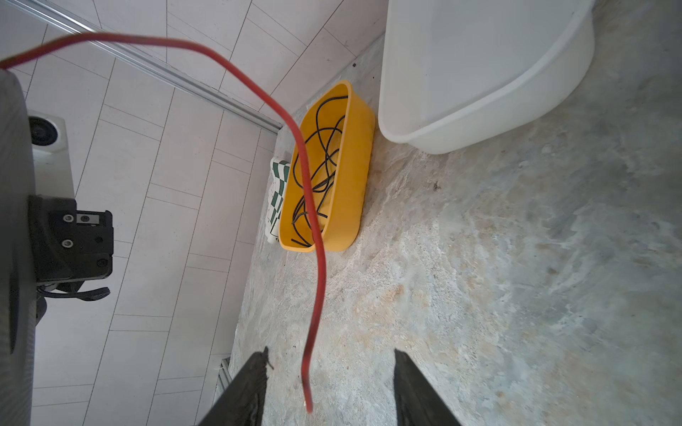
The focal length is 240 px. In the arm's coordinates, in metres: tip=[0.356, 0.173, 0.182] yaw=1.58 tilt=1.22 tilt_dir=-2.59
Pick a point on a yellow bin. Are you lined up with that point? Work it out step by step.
Yellow bin: pixel (354, 192)
Spot straight below the gripper: (502, 362)
Gap right in the image ≈ -0.112 m
Gap up in the image ≈ 0.195 m
Image right, in the arm's axes = (cos(yaw), sin(yaw)) = (cos(1.58), sin(1.58)) = (-0.009, 1.000)
Image up, in the arm's axes = (-sin(yaw), cos(yaw)) = (-1.000, -0.009)
Move = gap right × image right + gap up × image up = -0.112 × (-0.009, 1.000) + 0.195 × (-1.000, -0.009) = (-0.194, -0.114) m
Goal = tip + move = (0.356, 0.173) + (-0.194, -0.114) = (0.162, 0.059) m
Distance to move = √((-0.194)² + (-0.114)²) = 0.225 m
Lined up (within 0.02 m)? 0.225 ≥ 0.02, so no
